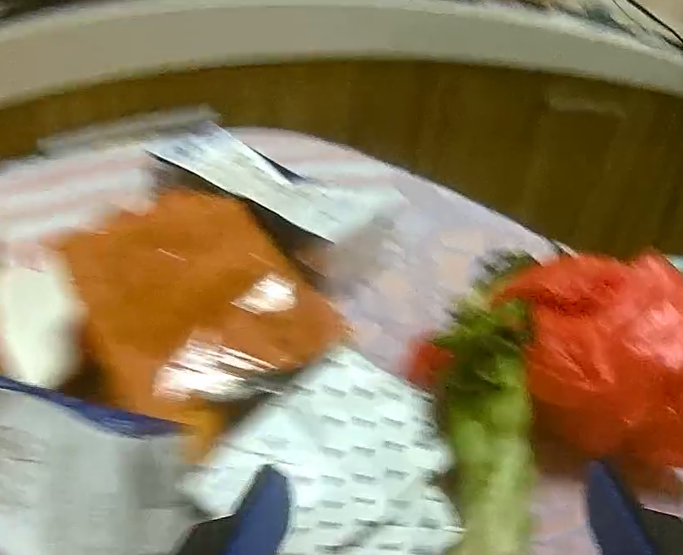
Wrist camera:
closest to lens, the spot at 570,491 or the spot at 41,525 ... the spot at 41,525
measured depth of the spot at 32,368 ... 6.4 in
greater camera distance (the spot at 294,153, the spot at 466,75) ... the spot at 466,75
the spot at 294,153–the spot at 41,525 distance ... 11.6 in
